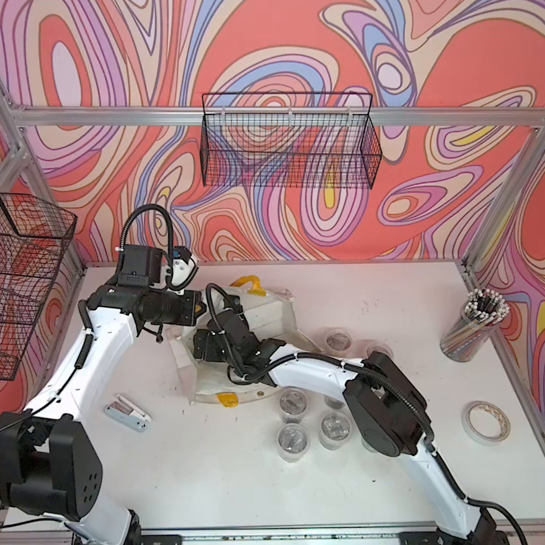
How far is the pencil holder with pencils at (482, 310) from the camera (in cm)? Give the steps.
Physical size ≈ 10.3 cm
Edges: (465, 326), (498, 293)
Size in the image = sqrt((498 - 465)^2 + (326 - 293)^2) = 47 px
Focal length ≈ 410 px
Distance = focal length * physical size / size in the image = 410 * 10.3 / 47 = 89.9 cm
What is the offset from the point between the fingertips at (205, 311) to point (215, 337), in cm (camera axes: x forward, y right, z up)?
-7.2, 2.7, -4.8
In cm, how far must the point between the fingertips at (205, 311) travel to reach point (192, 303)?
10.9
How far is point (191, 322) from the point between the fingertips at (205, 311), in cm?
11.1
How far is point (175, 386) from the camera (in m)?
0.966
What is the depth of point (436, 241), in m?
1.221
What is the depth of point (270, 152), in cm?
99.9
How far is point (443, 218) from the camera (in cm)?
115.2
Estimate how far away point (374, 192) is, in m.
1.102
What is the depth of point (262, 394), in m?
0.842
